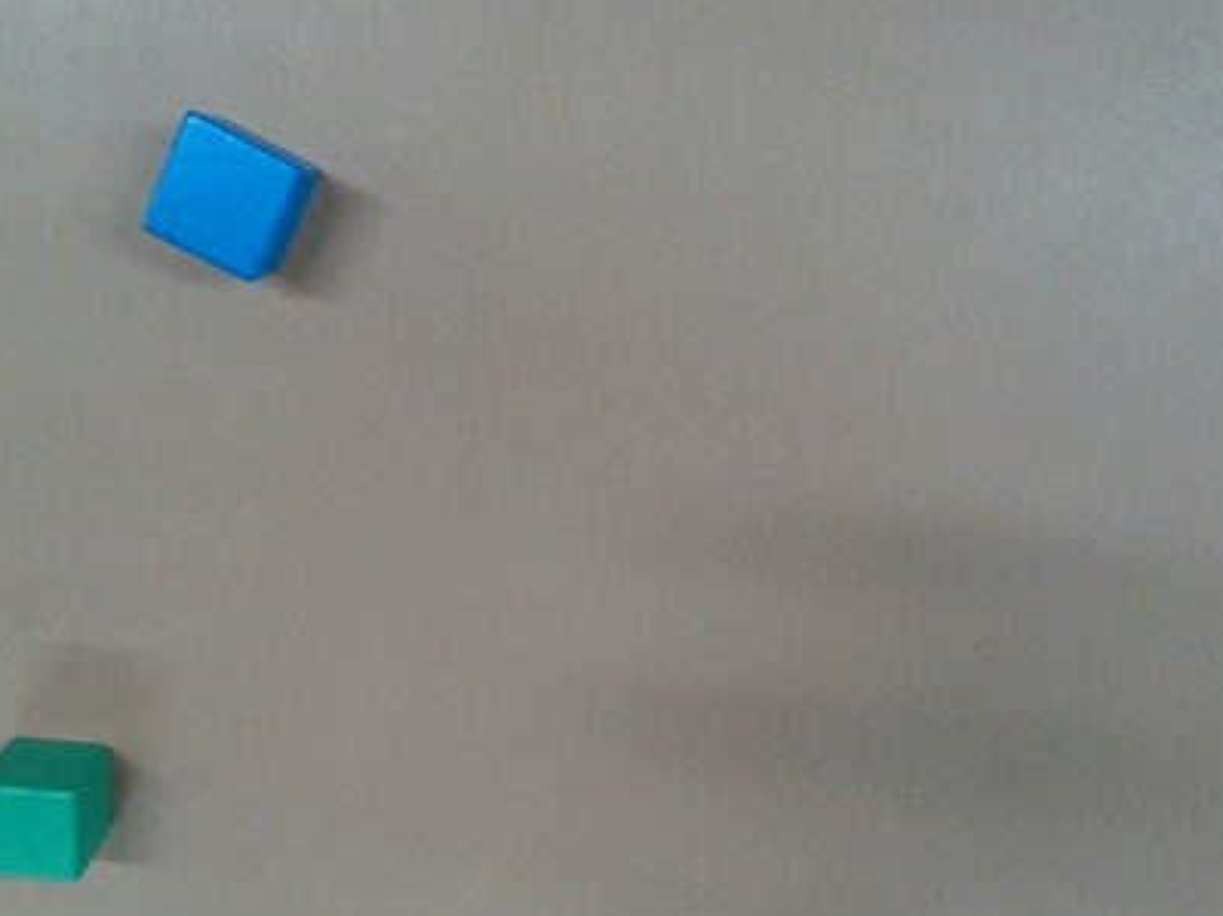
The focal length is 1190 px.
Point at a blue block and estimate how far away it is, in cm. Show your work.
Location: (228, 201)
Edges: (167, 166), (293, 229)
Span in pixels = √((293 − 167)² + (229 − 166)²) = 141 px
Actual span ≈ 5.3 cm
Distance from the camera = focal length × actual span / span in pixels = 1190 × 5.3 / 141 = 44.7 cm
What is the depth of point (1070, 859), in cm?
63.1
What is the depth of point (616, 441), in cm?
55.5
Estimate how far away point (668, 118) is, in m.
0.511
